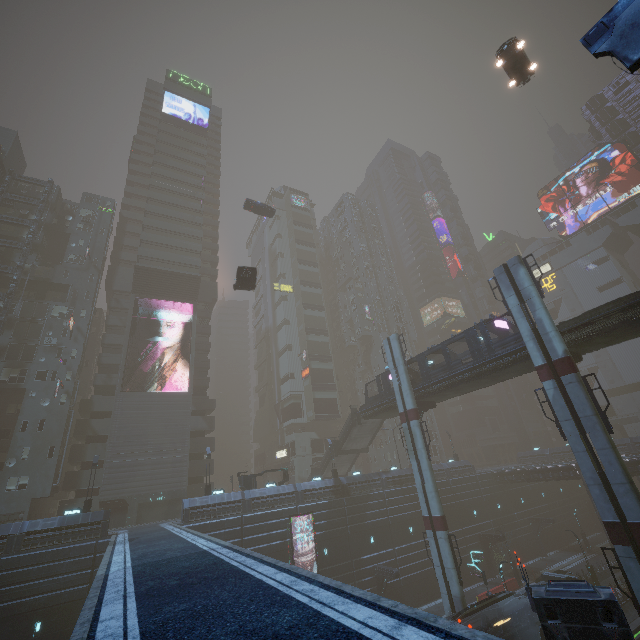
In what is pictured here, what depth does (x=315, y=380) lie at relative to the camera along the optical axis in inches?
2468

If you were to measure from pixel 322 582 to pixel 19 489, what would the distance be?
4392 centimetres

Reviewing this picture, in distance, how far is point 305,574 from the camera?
8016mm

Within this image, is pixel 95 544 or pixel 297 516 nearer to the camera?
pixel 95 544

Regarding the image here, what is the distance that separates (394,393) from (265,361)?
4777cm

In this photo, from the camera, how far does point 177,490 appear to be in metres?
39.5

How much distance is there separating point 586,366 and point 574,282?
20.4 m

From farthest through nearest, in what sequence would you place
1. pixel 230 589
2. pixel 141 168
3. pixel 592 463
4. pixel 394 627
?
pixel 141 168
pixel 592 463
pixel 230 589
pixel 394 627

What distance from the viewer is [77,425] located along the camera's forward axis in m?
40.1

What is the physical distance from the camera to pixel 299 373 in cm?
6469

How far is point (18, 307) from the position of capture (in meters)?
41.2

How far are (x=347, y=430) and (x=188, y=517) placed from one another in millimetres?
20936

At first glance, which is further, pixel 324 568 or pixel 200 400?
pixel 200 400

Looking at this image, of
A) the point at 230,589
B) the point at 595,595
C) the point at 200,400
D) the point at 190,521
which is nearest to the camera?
the point at 230,589

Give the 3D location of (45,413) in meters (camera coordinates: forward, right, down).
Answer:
(38.03, -32.62, 11.11)

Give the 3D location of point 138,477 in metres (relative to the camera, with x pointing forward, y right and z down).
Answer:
(38.25, -21.69, 18.83)

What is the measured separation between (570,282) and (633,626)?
71776mm

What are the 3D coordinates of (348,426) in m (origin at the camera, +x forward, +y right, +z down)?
(42.97, 3.83, 14.30)

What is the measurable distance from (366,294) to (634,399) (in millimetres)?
59655

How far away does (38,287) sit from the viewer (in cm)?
4491

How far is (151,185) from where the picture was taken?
179ft

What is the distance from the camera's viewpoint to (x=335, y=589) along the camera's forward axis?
22.2ft

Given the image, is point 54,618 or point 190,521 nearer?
point 54,618
